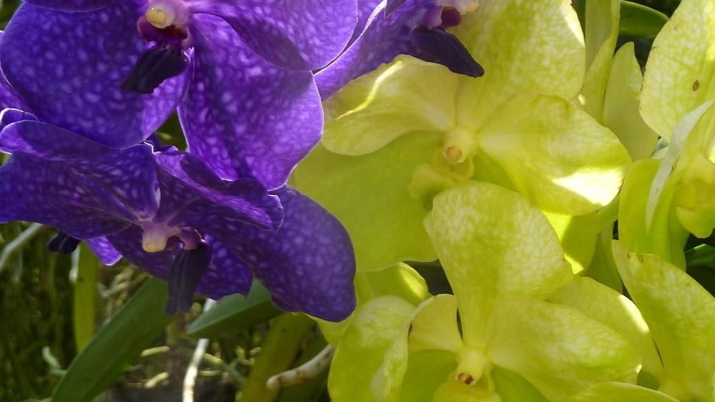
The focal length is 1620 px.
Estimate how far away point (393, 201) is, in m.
0.447
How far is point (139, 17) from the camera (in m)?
0.394
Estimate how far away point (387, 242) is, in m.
0.442
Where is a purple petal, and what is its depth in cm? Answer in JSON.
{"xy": [84, 72], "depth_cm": 39.1}
